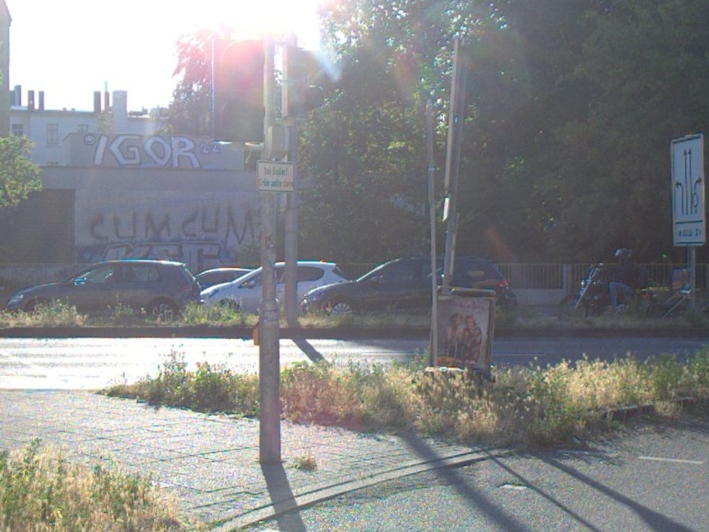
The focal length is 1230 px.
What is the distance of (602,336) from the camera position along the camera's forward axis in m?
22.8

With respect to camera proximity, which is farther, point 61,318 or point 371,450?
point 61,318

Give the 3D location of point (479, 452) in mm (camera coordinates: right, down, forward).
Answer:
(1015, 1450, 10091)

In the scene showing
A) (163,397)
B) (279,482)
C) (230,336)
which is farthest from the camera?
(230,336)

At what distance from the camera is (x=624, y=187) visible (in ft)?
134

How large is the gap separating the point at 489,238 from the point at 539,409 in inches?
1487

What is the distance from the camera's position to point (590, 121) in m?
41.6

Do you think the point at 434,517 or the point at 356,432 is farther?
the point at 356,432

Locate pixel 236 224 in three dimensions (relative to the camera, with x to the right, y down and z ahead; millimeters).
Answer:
(-4896, -1660, 50968)

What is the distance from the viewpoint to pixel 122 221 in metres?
49.5

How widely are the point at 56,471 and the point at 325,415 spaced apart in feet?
14.6

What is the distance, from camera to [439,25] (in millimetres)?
60219

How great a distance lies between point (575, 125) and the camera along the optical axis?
136ft

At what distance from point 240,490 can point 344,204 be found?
31.4m

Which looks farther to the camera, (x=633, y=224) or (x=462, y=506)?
(x=633, y=224)

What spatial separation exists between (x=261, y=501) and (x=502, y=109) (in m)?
46.7

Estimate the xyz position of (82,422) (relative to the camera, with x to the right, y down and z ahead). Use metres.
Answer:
(-2.57, 1.41, 11.49)

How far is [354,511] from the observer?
25.4 ft

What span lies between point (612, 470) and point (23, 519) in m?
4.84

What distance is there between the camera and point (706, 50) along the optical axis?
1683 inches

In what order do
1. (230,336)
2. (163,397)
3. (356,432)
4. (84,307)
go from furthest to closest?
(84,307) → (230,336) → (163,397) → (356,432)

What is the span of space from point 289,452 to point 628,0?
127 feet

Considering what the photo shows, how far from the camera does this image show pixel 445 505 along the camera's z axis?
26.0ft
